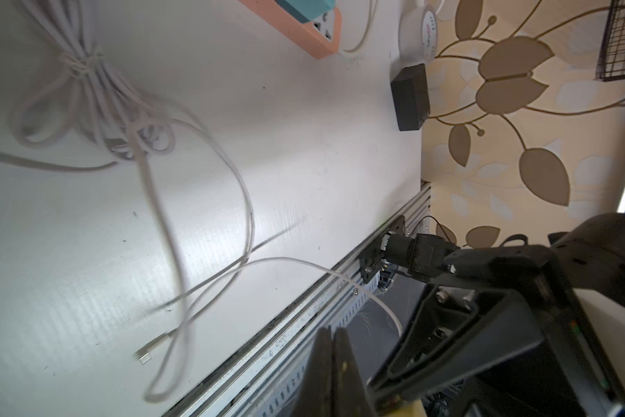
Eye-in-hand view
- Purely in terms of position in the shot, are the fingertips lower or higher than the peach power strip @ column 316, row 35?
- lower
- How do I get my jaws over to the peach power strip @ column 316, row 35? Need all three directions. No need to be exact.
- 2 centimetres left, 13 centimetres up and 26 centimetres forward
